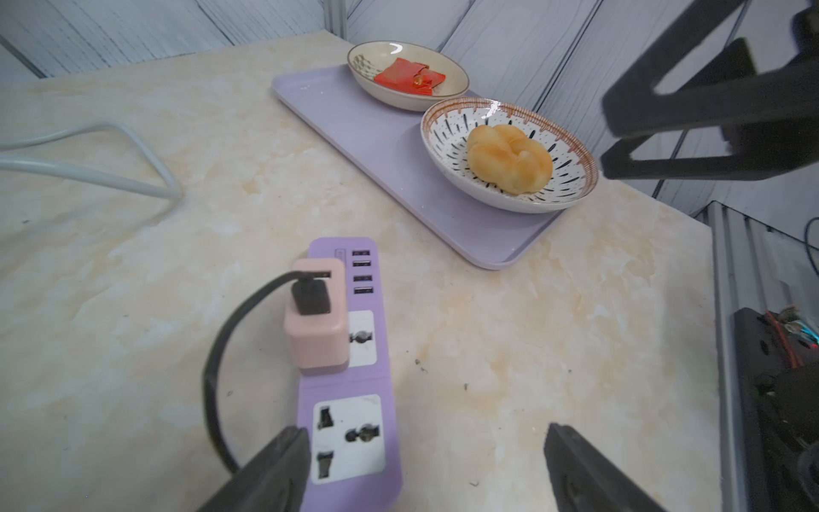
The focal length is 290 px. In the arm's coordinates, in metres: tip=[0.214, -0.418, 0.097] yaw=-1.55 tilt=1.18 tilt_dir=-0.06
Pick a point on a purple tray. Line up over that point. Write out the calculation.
Purple tray: at (376, 146)
Going straight down, the gripper lands at: (394, 451)
Offset right in the picture ≈ -0.028 m
Offset up in the picture ≈ 0.282 m
Picture right, in the arm's axes = (cos(yaw), sin(yaw)) = (cos(-1.55), sin(-1.55)) = (0.021, -1.000)
Picture up, in the arm's axes = (-sin(yaw), cos(yaw)) = (1.000, 0.021)
Move = offset right × picture right + offset up × picture up = -0.028 × (0.021, -1.000) + 0.282 × (1.000, 0.021) = (0.281, 0.034) m
New position = tip + move = (0.214, -0.418) + (0.281, 0.034) = (0.495, -0.384) m
Length of the move = √(0.281² + 0.034²) = 0.283 m
Already lined up (within 0.02 m)? 0.283 ≥ 0.02, so no
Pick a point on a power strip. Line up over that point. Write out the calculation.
Power strip: at (346, 385)
Going straight down, the gripper lands at: (394, 451)
Offset right in the picture ≈ -0.025 m
Offset up in the picture ≈ 0.026 m
Picture right, in the arm's axes = (cos(yaw), sin(yaw)) = (cos(-1.55), sin(-1.55)) = (0.021, -1.000)
Picture up, in the arm's axes = (-sin(yaw), cos(yaw)) = (1.000, 0.021)
Move = offset right × picture right + offset up × picture up = -0.025 × (0.021, -1.000) + 0.026 × (1.000, 0.021) = (0.025, 0.026) m
New position = tip + move = (0.214, -0.418) + (0.025, 0.026) = (0.239, -0.392) m
Length of the move = √(0.025² + 0.026²) = 0.036 m
Already lined up (within 0.02 m)? 0.036 ≥ 0.02, so no
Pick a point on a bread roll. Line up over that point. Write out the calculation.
Bread roll: at (510, 163)
Going straight down, the gripper lands at: (394, 451)
Offset right in the picture ≈ 0.108 m
Offset up in the picture ≈ 0.237 m
Picture right, in the arm's axes = (cos(yaw), sin(yaw)) = (cos(-1.55), sin(-1.55)) = (0.021, -1.000)
Picture up, in the arm's axes = (-sin(yaw), cos(yaw)) = (1.000, 0.021)
Move = offset right × picture right + offset up × picture up = 0.108 × (0.021, -1.000) + 0.237 × (1.000, 0.021) = (0.239, -0.103) m
New position = tip + move = (0.214, -0.418) + (0.239, -0.103) = (0.453, -0.521) m
Length of the move = √(0.239² + (-0.103)²) = 0.260 m
Already lined up (within 0.02 m)? 0.260 ≥ 0.02, so no
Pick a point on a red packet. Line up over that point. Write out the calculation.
Red packet: at (410, 77)
Going straight down, the gripper lands at: (394, 451)
Offset right in the picture ≈ 0.005 m
Offset up in the picture ≈ 0.431 m
Picture right, in the arm's axes = (cos(yaw), sin(yaw)) = (cos(-1.55), sin(-1.55)) = (0.021, -1.000)
Picture up, in the arm's axes = (-sin(yaw), cos(yaw)) = (1.000, 0.021)
Move = offset right × picture right + offset up × picture up = 0.005 × (0.021, -1.000) + 0.431 × (1.000, 0.021) = (0.431, 0.004) m
New position = tip + move = (0.214, -0.418) + (0.431, 0.004) = (0.645, -0.414) m
Length of the move = √(0.431² + 0.004²) = 0.431 m
Already lined up (within 0.02 m)? 0.431 ≥ 0.02, so no
